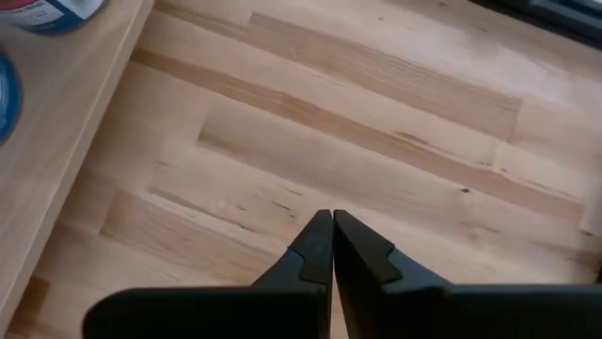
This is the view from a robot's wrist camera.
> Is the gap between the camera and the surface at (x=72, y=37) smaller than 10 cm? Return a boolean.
False
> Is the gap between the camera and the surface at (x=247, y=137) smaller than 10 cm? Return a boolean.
False
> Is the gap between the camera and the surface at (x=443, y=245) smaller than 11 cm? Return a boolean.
False
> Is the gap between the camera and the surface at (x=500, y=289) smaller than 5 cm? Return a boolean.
True
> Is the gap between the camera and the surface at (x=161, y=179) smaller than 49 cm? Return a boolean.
True
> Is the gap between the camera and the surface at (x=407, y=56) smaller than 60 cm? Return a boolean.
True
